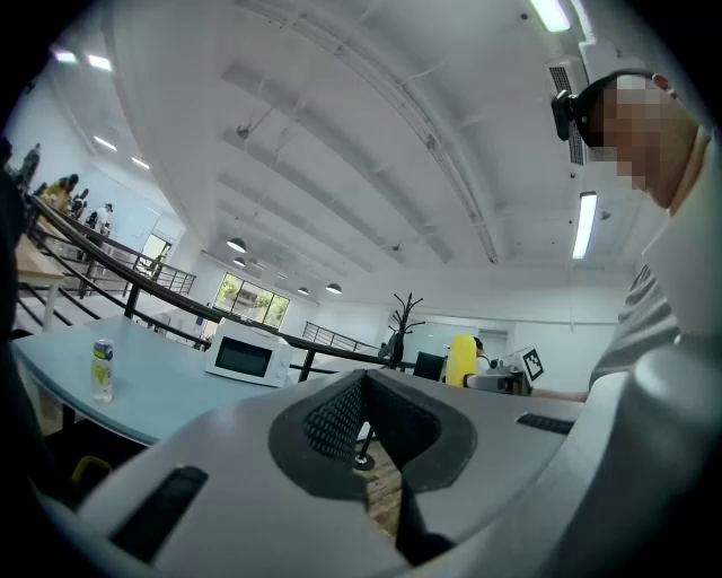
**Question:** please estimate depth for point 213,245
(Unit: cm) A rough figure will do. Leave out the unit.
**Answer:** 580

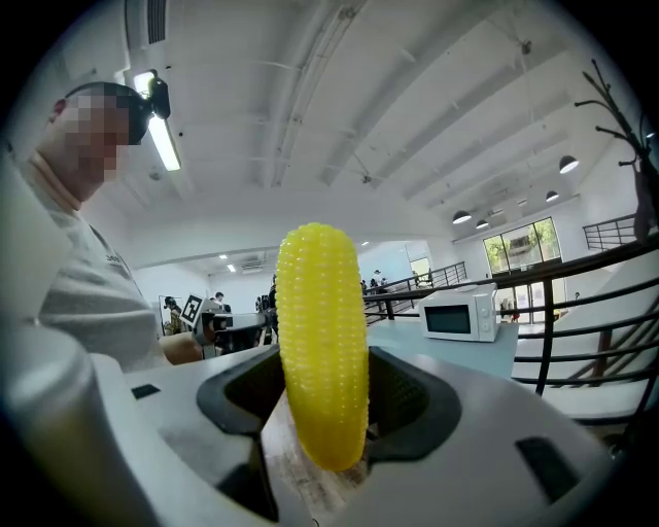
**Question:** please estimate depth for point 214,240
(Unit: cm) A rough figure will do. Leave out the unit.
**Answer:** 239

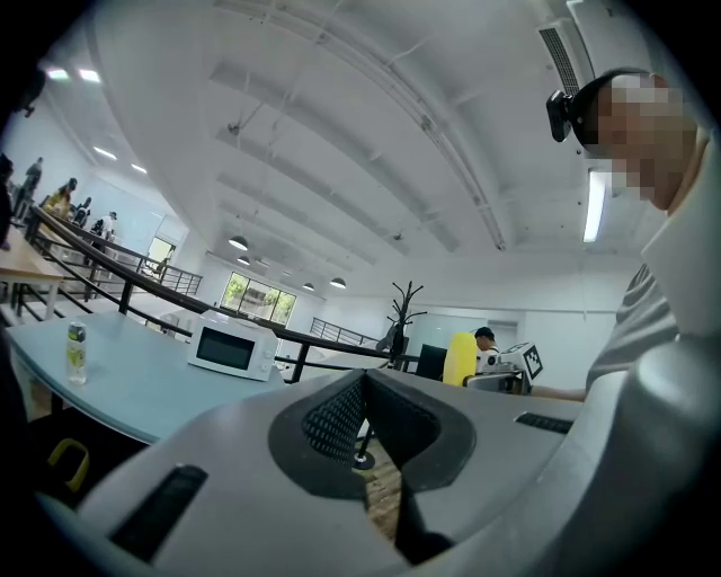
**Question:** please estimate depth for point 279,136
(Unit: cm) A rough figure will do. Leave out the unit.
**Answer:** 224

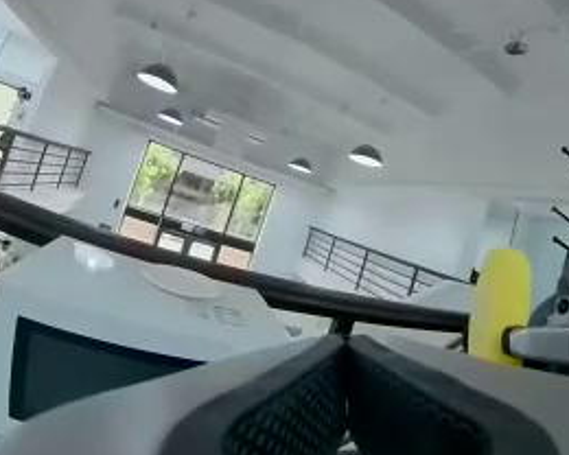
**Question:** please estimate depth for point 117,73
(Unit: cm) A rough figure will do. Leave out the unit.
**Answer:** 642

